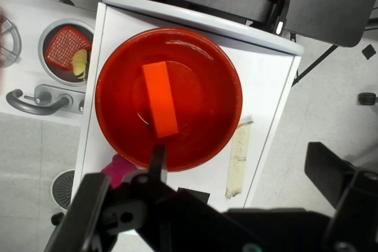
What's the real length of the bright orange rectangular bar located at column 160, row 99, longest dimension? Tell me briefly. Around 9 centimeters long.
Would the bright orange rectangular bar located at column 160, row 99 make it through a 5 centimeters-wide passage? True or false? true
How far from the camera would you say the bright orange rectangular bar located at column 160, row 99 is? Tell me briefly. Estimated at 31 centimeters.
